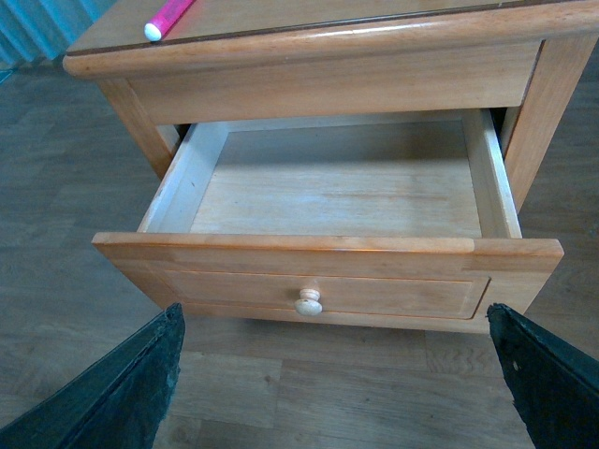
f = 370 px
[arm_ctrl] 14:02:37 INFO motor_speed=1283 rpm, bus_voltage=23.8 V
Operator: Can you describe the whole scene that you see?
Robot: A light wooden piece of furniture stands on a grey, wood-look floor, with its drawer pulled out towards me. A pink stick-like object with a pale end lies on top, and something blue-teal is in the upper left corner. Two dark gripper fingers reach in from the lower corners.
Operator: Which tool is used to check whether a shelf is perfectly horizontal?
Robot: A spirit level
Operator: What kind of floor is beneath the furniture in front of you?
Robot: The floor is greyish and looks like wood planks.
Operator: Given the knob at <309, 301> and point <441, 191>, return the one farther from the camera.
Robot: Point <441, 191>.
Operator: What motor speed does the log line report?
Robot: The log line reports a motor speed of 1283 rpm.
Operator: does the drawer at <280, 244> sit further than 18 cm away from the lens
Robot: Yes.
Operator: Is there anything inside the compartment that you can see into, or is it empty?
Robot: It looks empty.
